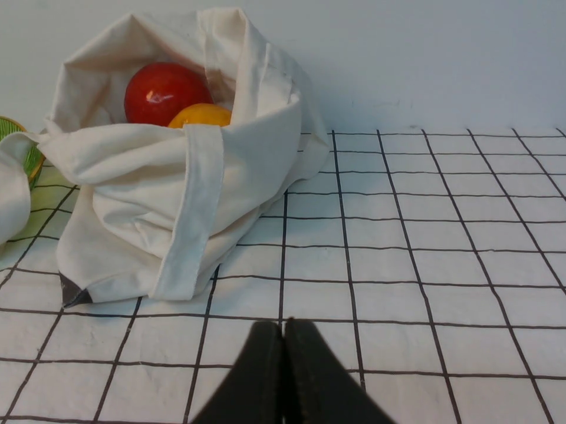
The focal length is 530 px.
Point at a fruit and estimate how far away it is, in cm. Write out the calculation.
Location: (200, 116)
Edge pixels: (175, 116), (231, 114)
Span in pixels = sqrt((231 - 175)^2 + (116 - 114)^2) = 56 px
True span ≈ 4.9 cm
Distance from the camera = focal length * true span / span in pixels = 530 * 4.9 / 56 = 46.4 cm
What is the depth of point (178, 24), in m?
0.506
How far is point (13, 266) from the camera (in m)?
0.398
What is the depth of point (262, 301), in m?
0.377
